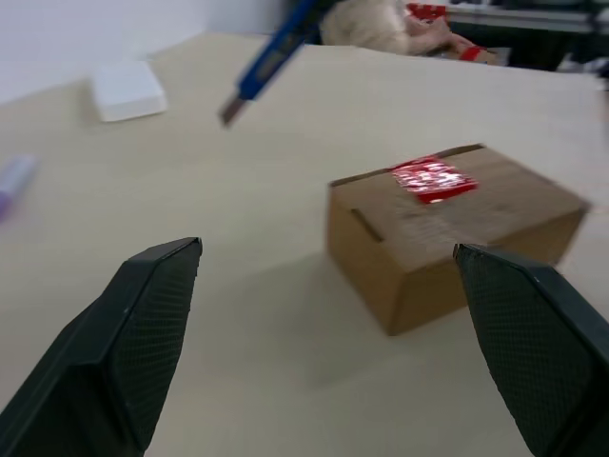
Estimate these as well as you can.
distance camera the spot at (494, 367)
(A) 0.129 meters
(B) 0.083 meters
(B) 0.083 meters
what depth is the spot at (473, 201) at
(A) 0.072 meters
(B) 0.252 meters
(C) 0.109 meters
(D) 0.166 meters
(B) 0.252 meters
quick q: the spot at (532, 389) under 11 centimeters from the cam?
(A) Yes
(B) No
(A) Yes
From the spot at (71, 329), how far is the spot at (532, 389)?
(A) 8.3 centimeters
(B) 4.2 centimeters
(A) 8.3 centimeters
